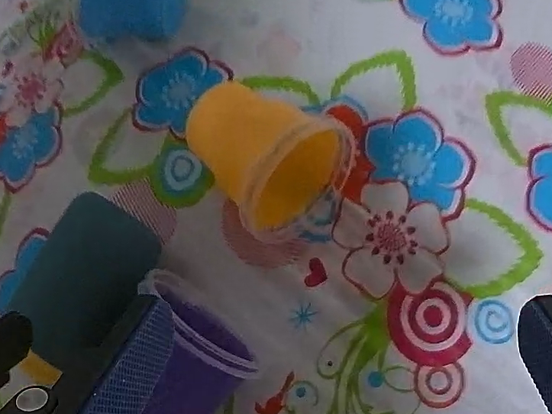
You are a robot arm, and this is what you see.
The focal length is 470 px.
Quick check: is the orange cup at (273, 155) less than 9 centimeters wide?
A. Yes
B. No
A

To drag the orange cup at (273, 155) across to the purple cup at (210, 362), does it go up or down in the image?
A. down
B. up
A

